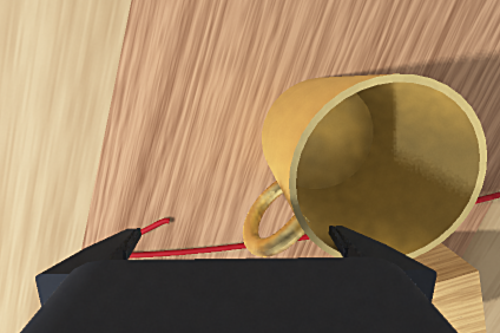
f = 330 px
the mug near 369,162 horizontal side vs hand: right
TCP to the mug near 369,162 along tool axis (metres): 0.083
